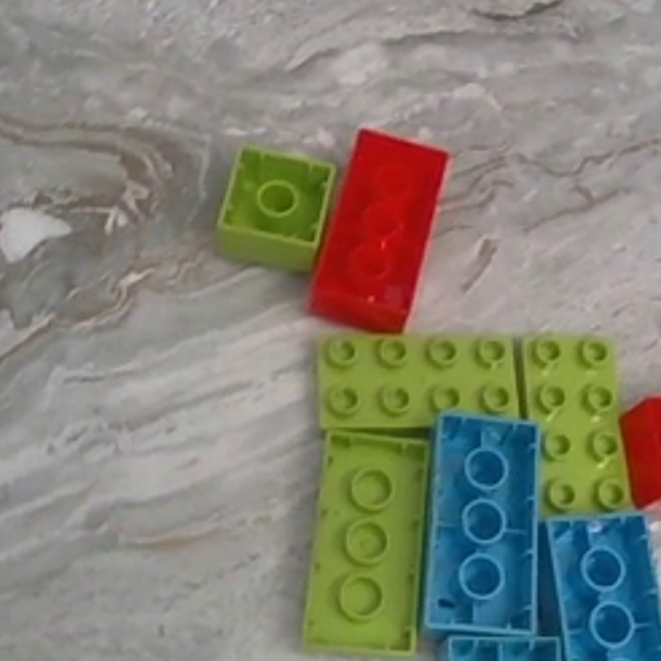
Q: Looking from the camera, where would a wedge on the blue brick at (x=479, y=589) stop it from drifting sideways into the long lime-green brick at (x=364, y=576), left or right? Answer in JSON.
A: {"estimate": "left"}
Q: If a divider is placed between the long lime-green brick at (x=364, y=576) and the blue brick at (x=479, y=589), on which side of it in the image does the blue brick at (x=479, y=589) end up, right or left? Answer in JSON.
A: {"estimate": "right"}
